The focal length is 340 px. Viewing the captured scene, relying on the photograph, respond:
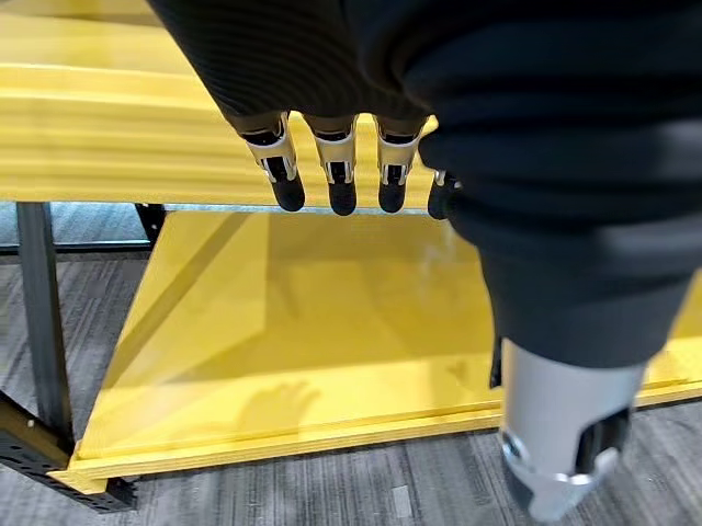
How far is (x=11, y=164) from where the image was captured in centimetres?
12.6

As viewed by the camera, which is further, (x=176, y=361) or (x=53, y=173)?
(x=176, y=361)

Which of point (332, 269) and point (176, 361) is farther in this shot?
point (332, 269)

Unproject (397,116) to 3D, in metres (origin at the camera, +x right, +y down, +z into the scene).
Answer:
(0.010, -0.045, 0.093)

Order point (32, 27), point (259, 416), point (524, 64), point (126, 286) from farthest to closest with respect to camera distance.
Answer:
1. point (126, 286)
2. point (259, 416)
3. point (32, 27)
4. point (524, 64)

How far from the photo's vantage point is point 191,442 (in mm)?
388

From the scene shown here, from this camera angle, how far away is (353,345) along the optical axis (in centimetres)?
48.8

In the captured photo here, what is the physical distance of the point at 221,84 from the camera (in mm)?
80

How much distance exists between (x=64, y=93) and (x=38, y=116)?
0.039 feet

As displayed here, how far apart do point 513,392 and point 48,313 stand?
1.417 feet

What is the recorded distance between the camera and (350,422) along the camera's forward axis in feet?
1.36

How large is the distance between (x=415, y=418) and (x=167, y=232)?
0.52m

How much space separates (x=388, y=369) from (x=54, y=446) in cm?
37.1

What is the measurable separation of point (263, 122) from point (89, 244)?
3.054 ft

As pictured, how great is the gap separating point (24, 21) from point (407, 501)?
2.137 feet

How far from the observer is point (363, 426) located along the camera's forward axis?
1.368ft

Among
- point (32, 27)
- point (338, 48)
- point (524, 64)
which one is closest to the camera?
point (524, 64)

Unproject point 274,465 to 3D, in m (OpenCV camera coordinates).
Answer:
(-0.133, 0.288, 0.543)

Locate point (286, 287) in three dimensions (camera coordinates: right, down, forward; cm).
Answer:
(-11.6, 0.8, 55.2)

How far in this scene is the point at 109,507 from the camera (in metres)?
0.47

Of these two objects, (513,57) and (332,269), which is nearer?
(513,57)

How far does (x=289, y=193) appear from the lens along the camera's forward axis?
14.5 centimetres

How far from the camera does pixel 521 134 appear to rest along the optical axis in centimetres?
4.9
